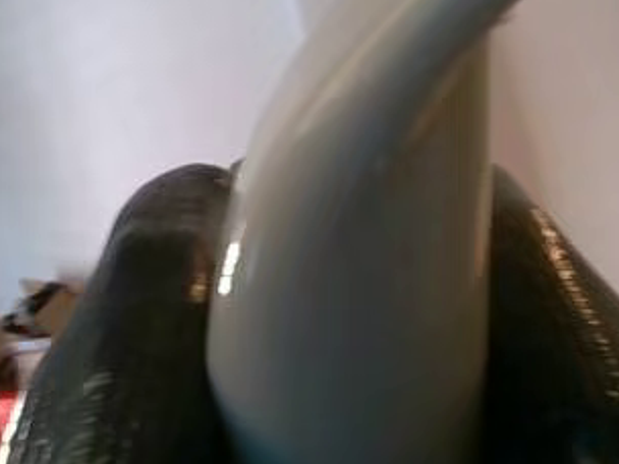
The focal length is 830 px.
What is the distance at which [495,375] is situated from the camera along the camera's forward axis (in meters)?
0.063

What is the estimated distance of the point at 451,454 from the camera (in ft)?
0.201

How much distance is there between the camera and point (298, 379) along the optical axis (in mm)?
58

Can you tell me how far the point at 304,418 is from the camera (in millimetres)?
59

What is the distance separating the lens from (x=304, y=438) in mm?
59

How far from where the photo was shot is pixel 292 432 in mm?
59
